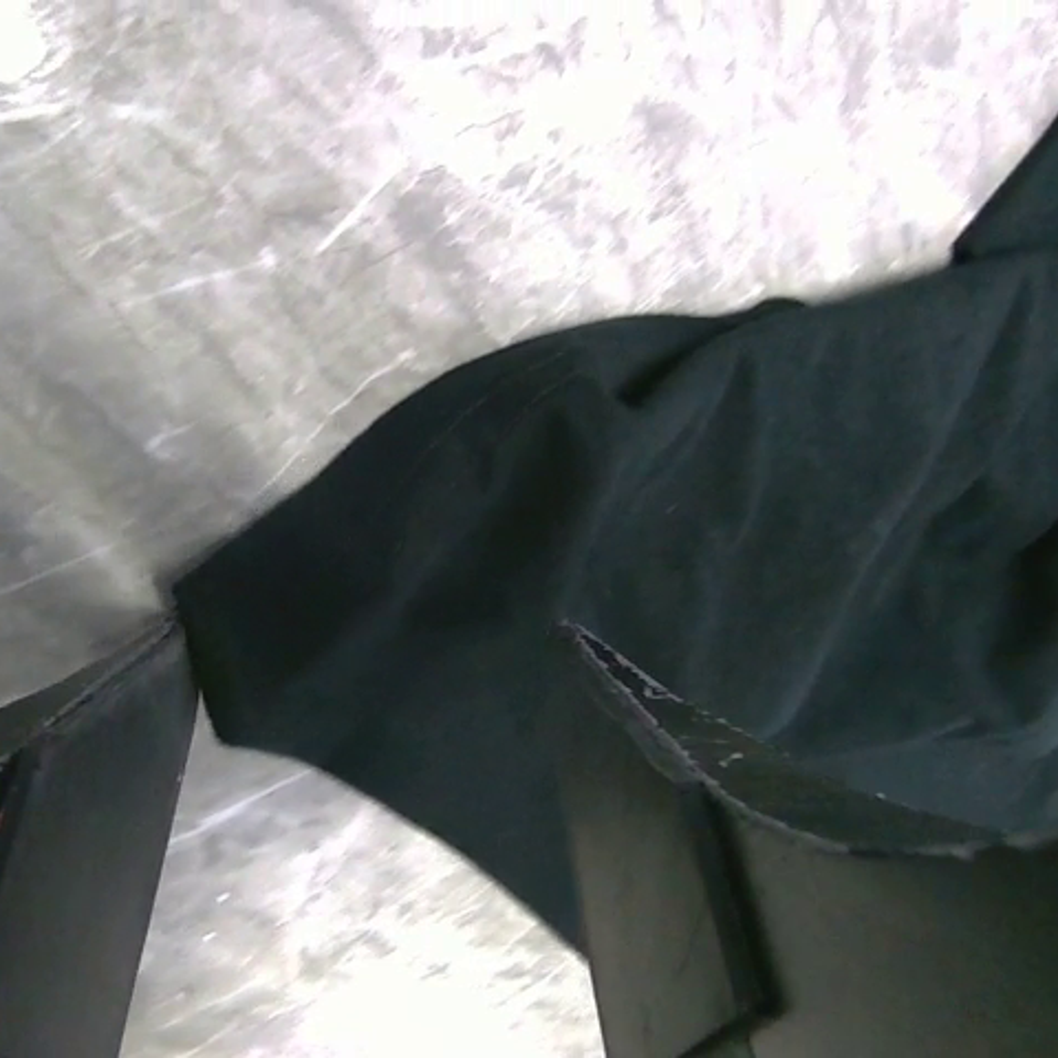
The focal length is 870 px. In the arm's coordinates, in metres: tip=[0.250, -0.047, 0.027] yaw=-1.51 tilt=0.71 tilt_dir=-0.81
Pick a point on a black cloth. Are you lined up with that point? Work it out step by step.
Black cloth: at (832, 516)
Spot straight below the gripper: (338, 608)
Error right in the image ≈ 0.131 m
Error up in the image ≈ -0.008 m (as if seen from straight overhead; perspective puts the point's pixel above the landing spot)
Image right, in the arm's axes = (cos(yaw), sin(yaw)) = (cos(-1.51), sin(-1.51)) = (0.061, -0.998)
Image up, in the arm's axes = (-sin(yaw), cos(yaw)) = (0.998, 0.061)
Move = error right × image right + error up × image up = 0.131 × (0.061, -0.998) + (-0.008) × (0.998, 0.061) = (0.000, -0.131) m
New position = tip + move = (0.250, -0.047) + (0.000, -0.131) = (0.250, -0.178) m
Distance to move = √(0.000² + (-0.131)²) = 0.131 m
Lined up (within 0.02 m)? 0.131 ≥ 0.02, so no
